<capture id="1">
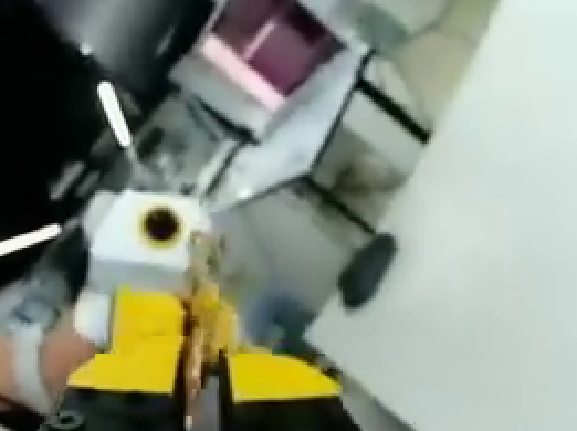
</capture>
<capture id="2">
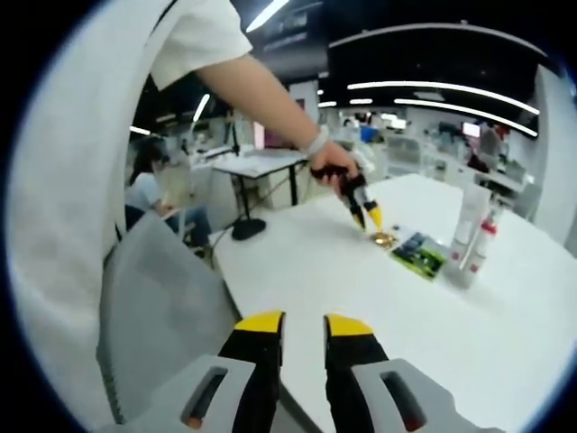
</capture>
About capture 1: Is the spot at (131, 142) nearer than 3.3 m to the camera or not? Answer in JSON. {"value": false}
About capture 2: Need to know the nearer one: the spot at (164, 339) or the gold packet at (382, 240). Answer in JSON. {"value": "spot at (164, 339)"}
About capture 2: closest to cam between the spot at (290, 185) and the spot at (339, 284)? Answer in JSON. {"value": "spot at (339, 284)"}
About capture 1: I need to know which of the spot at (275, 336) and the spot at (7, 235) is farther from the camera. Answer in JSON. {"value": "spot at (7, 235)"}
